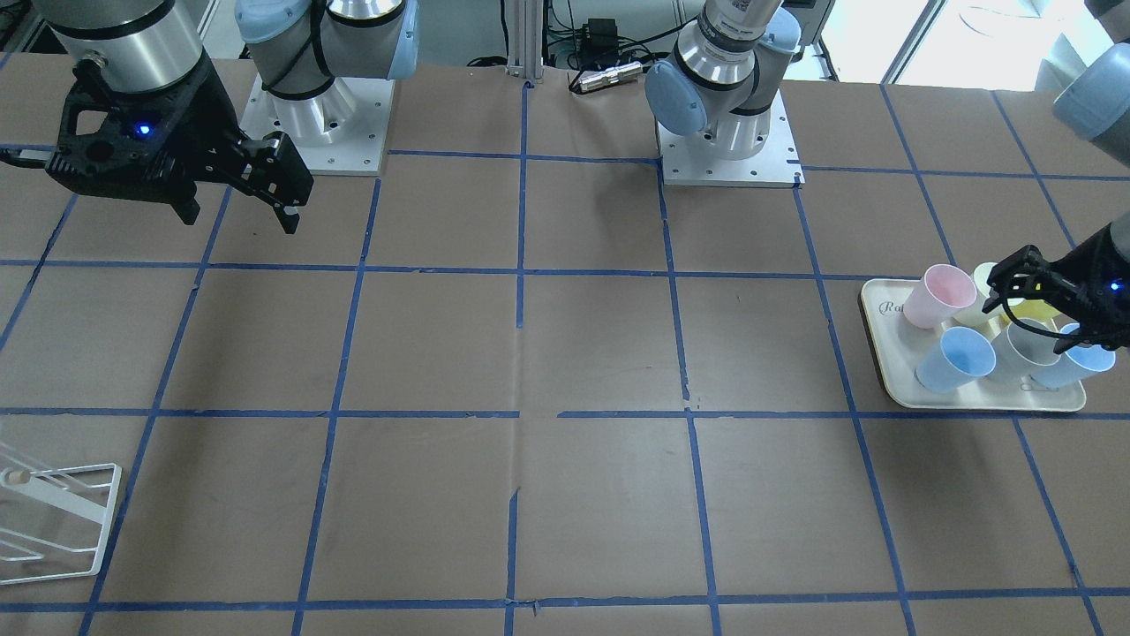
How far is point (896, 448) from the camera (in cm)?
85.7
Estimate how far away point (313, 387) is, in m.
0.859
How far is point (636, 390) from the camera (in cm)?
87.9
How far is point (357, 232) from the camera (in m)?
0.995
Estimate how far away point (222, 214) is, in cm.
99.7
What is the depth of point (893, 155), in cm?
114.4
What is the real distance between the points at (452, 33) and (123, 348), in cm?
182.3
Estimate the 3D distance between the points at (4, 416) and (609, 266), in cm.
85.7
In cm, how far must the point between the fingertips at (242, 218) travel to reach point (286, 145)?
11.5
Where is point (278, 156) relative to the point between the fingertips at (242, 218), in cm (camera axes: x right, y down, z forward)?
7.3, -3.3, -8.6
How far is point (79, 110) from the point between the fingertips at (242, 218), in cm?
17.2
